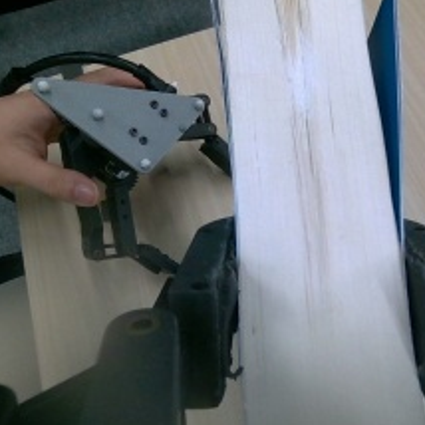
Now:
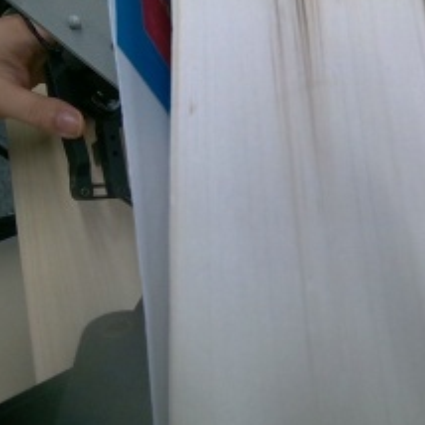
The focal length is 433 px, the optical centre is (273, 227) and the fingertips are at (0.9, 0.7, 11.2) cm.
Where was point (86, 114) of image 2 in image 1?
[98, 181]
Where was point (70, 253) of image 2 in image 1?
[79, 305]
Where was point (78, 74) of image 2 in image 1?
[94, 151]
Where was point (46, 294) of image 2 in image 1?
[57, 346]
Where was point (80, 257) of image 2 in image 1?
[88, 309]
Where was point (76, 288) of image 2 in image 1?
[85, 339]
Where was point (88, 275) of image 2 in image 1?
[96, 327]
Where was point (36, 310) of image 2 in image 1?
[47, 362]
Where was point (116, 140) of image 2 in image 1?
[126, 203]
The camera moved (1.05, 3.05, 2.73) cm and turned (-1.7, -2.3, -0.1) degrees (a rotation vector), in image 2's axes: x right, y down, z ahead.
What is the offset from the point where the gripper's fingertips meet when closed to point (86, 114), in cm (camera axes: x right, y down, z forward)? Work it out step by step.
Same point in image 1: (98, 181)
Lens distortion: small
Without the rotation = (98, 181) rotated by (1.7, 2.3, 0.1) degrees = (117, 168)
Disparity in y = 168 - 114 = 54 px
Pixels from centre = 168 - 227 = -59 px
Depth = (focal length × move down - pixels from centre × move ahead) / disparity = (433 × 3.05 - (-59) × 2.73) / 54 = (1320.65 - (-161.07)) / 54 = 1481.72 / 54 = 27.4 cm
Right of the camera = (x - centre x) × depth / focal length = (86 - 273) × 27.4 / 433 = -11.8 cm
Down from the camera = (y - centre y) × depth / focal length = (114 - 227) × 27.4 / 433 = -7.2 cm
From the fingertips = (right, down, depth) - fingertips = (-11.8, -7.2, 27.4) - (0.9, 0.7, 11.2) = (-12.7, -7.9, 16.2) cm
If I closed now, would that point be between the fingertips? no
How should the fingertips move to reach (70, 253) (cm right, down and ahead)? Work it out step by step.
Same point in image 1: (79, 305)
Lens distortion: small
Without the rotation = (79, 305) rotated by (1.7, 2.3, 0.1) degrees = (100, 290)
Disparity in y = 290 - 253 = 37 px
Pixels from centre = 290 - 227 = 63 px
Depth = (focal length × move down - pixels from centre × move ahead) / disparity = (433 × 3.05 - 63 × 2.73) / 37 = (1320.65 - 171.99) / 37 = 1148.66 / 37 = 31.0 cm
Right of the camera = (x - centre x) × depth / focal length = (70 - 273) × 31.0 / 433 = -14.5 cm
Down from the camera = (y - centre y) × depth / focal length = (253 - 227) × 31.0 / 433 = 1.9 cm
From the fingertips = (right, down, depth) - fingertips = (-14.5, 1.9, 31.0) - (0.9, 0.7, 11.2) = (-15.4, 1.2, 19.8) cm
If I closed now, would that point be between the fingertips? no
